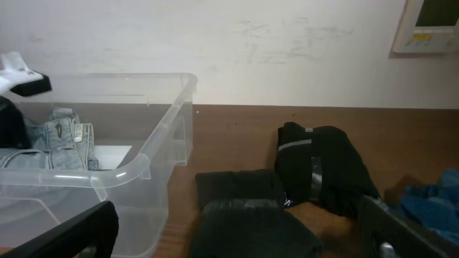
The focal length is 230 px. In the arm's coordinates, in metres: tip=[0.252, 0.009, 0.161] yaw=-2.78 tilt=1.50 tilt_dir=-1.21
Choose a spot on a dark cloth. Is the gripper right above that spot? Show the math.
Dark cloth: at (244, 185)
Spot straight below the gripper: below the image
Offset right in the image ≈ 0.020 m
Offset up in the image ≈ 0.169 m
Image right, in the arm's axes = (cos(yaw), sin(yaw)) = (cos(-2.78), sin(-2.78)) = (-0.935, -0.354)
Image up, in the arm's axes = (-sin(yaw), cos(yaw)) = (0.354, -0.935)
Move = offset right · image right + offset up · image up = 0.020 · (-0.935, -0.354) + 0.169 · (0.354, -0.935) = (0.041, -0.165) m
Goal = tip + move = (0.252, 0.009) + (0.041, -0.165) = (0.293, -0.156) m
Distance to move = √(0.041² + (-0.165)²) = 0.170 m
Lined up (within 0.02 m)? 0.170 ≥ 0.02, so no
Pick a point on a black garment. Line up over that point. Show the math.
Black garment: at (346, 183)
Spot straight below the gripper: below the image
Offset right in the image ≈ 0.148 m
Offset up in the image ≈ 0.158 m
Image right, in the arm's axes = (cos(yaw), sin(yaw)) = (cos(-2.78), sin(-2.78)) = (-0.935, -0.354)
Image up, in the arm's axes = (-sin(yaw), cos(yaw)) = (0.354, -0.935)
Move = offset right · image right + offset up · image up = 0.148 · (-0.935, -0.354) + 0.158 · (0.354, -0.935) = (-0.082, -0.200) m
Goal = tip + move = (0.252, 0.009) + (-0.082, -0.200) = (0.170, -0.191) m
Distance to move = √((-0.082)² + (-0.200)²) = 0.216 m
Lined up to begin with (within 0.02 m)? 0.216 ≥ 0.02, so no
